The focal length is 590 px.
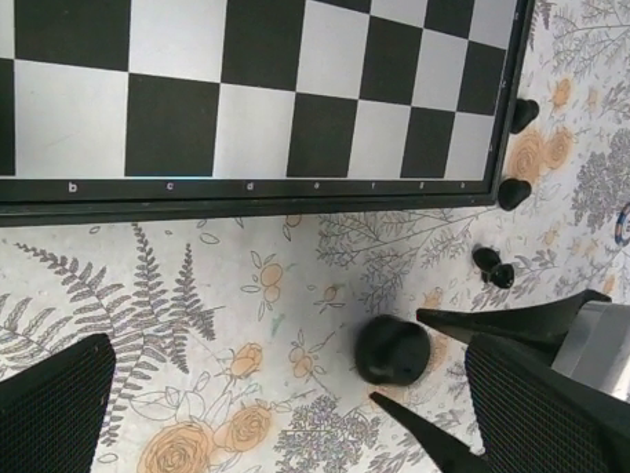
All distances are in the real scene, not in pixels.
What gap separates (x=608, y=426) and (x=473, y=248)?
313 millimetres

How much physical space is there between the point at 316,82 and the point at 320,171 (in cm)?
3.8

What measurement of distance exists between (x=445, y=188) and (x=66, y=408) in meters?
0.248

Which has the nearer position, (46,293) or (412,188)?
(46,293)

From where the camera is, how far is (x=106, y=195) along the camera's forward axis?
203mm

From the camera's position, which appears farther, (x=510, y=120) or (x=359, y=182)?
(x=510, y=120)

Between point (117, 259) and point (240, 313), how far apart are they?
6.9 centimetres

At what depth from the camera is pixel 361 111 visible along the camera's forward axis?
270 mm

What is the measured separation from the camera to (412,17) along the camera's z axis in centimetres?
27.6

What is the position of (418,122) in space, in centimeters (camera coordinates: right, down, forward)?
(5.1, -5.6, 29.6)

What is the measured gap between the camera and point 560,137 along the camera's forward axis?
1.404 ft

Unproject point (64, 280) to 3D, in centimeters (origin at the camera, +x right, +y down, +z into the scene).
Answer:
(-9.5, 1.7, 22.2)

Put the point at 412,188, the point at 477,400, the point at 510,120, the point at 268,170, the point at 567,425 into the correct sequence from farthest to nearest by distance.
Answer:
the point at 510,120 > the point at 412,188 > the point at 268,170 > the point at 477,400 > the point at 567,425

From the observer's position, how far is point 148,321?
24.9 centimetres

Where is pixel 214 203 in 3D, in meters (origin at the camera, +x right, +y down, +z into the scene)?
(-0.039, -0.013, 0.231)

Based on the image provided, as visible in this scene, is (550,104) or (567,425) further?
(550,104)

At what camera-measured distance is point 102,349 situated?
137 mm

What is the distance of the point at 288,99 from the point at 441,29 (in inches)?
3.79

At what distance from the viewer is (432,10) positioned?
28.3 cm

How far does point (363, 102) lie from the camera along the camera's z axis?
269mm

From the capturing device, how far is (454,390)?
422 millimetres

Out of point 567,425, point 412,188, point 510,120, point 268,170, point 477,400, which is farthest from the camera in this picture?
point 510,120

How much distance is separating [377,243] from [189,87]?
0.151m
